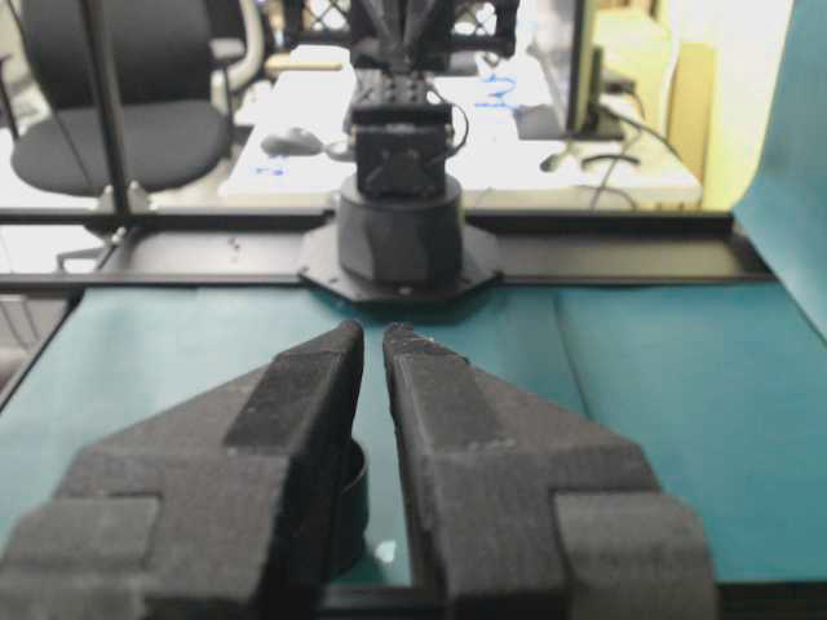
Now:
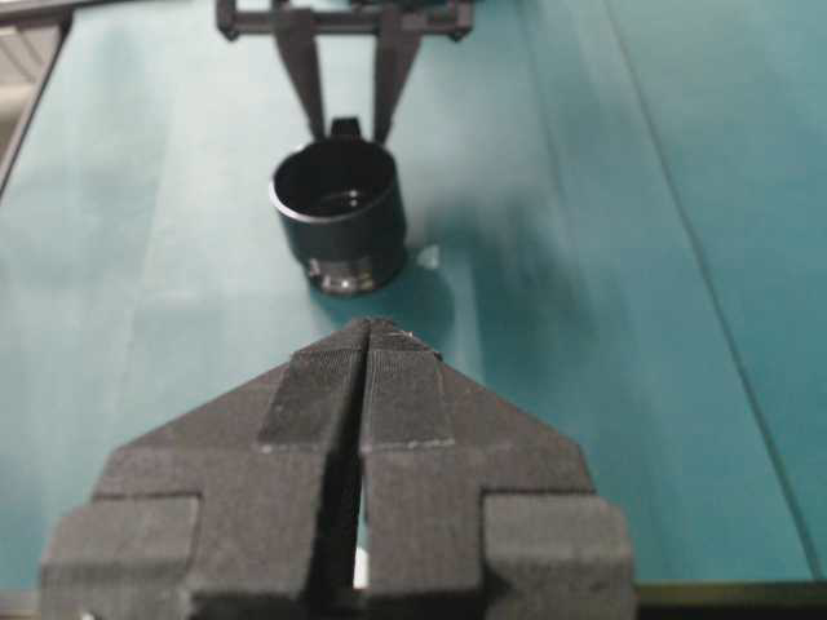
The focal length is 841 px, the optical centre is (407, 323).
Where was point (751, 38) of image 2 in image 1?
[690, 381]
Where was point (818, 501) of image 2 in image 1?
out of view
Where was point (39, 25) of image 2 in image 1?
[49, 297]
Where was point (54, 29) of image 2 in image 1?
[62, 303]
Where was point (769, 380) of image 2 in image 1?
out of view
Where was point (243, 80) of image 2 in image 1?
[231, 366]
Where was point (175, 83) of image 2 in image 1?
[167, 361]
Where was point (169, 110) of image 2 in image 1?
[158, 383]
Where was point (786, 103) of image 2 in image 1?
[722, 440]
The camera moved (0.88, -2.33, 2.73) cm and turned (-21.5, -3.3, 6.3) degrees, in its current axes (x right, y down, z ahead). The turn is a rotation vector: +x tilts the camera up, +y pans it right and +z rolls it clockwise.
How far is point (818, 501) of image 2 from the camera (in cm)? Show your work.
Same point in image 1: out of view, so can't triangulate
Depth by eye ≈ 37.8 cm
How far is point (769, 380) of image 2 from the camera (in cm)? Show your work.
Same point in image 1: out of view, so can't triangulate
Depth by eye ≈ 41.8 cm
